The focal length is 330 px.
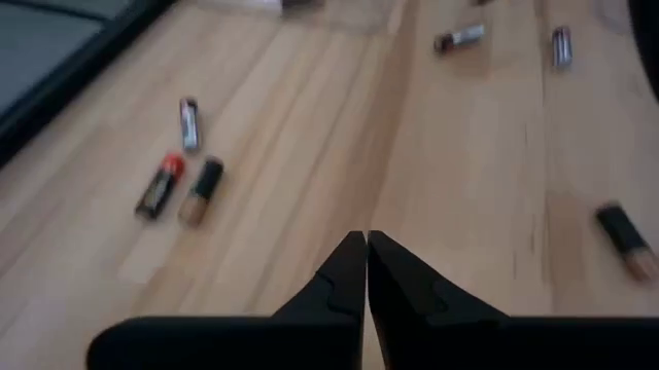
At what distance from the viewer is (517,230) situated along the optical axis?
0.215 meters

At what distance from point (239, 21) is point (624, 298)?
38.8 centimetres

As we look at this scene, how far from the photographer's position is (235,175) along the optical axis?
240 mm

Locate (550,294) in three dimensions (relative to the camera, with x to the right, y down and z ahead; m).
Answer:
(0.128, 0.062, 0.193)

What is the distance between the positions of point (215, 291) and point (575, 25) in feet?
1.362

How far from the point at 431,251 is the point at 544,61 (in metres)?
0.231

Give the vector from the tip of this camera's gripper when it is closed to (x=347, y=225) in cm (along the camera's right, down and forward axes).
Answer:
(0.0, 0.5, 10.8)

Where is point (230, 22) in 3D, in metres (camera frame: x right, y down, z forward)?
(-0.105, -0.172, 0.343)

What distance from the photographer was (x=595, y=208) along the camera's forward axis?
0.223m

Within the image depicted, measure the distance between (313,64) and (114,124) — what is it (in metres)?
0.175

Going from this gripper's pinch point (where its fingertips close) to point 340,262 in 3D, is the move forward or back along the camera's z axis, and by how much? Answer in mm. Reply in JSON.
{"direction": "back", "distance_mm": 30}

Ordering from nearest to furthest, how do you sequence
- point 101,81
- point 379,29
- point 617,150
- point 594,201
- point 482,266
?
point 482,266
point 594,201
point 617,150
point 101,81
point 379,29

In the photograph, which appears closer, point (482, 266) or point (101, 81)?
point (482, 266)

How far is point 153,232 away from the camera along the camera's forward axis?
8.50 inches

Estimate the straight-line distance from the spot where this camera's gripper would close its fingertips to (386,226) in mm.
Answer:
111

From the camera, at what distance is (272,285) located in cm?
19.7

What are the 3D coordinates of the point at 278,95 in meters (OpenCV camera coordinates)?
(-0.045, -0.079, 0.284)

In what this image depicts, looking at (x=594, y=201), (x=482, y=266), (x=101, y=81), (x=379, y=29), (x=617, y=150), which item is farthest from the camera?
(x=379, y=29)

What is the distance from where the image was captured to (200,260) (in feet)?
0.675

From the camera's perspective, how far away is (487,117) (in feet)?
0.883

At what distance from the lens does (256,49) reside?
1.046 ft

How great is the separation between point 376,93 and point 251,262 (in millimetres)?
174

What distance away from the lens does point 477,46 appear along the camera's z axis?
12.58 inches

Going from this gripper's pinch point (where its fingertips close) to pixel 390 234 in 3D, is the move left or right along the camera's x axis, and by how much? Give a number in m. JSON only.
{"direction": "right", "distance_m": 0.028}

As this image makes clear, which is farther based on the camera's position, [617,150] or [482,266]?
[617,150]

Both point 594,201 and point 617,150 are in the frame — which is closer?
point 594,201

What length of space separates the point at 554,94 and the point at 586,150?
6.2 centimetres
